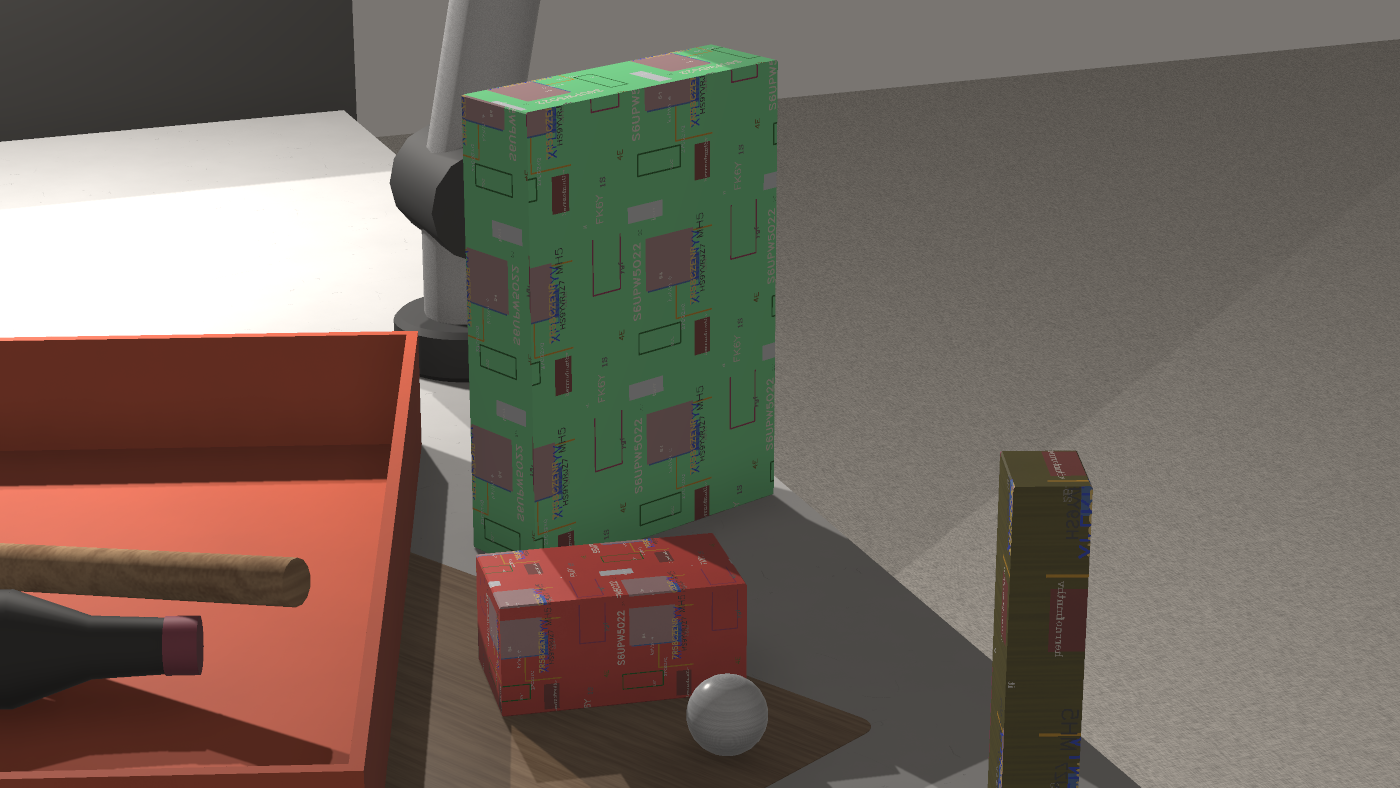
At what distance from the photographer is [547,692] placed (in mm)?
1464

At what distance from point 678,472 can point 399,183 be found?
0.372m

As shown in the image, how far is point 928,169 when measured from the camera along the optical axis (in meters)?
5.938

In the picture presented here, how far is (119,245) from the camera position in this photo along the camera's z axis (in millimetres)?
2245

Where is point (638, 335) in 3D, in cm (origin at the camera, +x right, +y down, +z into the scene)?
(-3.5, -3.3, 164.2)

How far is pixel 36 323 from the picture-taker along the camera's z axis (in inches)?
81.23

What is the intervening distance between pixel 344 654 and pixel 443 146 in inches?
19.33

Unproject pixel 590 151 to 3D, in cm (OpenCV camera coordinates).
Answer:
(-5.9, -13.2, 158.3)

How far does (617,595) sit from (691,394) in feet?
0.820

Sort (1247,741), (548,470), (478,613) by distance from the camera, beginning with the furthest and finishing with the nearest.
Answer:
(1247,741) > (548,470) > (478,613)

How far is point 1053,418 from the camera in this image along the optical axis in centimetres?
453.8

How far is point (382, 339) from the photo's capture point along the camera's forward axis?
70.94 inches

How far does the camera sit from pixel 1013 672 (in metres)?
1.247

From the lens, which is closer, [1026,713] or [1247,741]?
[1026,713]

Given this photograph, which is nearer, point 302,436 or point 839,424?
point 302,436

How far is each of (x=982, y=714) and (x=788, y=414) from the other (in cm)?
309.0

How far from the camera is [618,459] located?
165.6cm

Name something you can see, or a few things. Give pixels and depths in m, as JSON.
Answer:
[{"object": "ball", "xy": [727, 714], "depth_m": 1.400}]
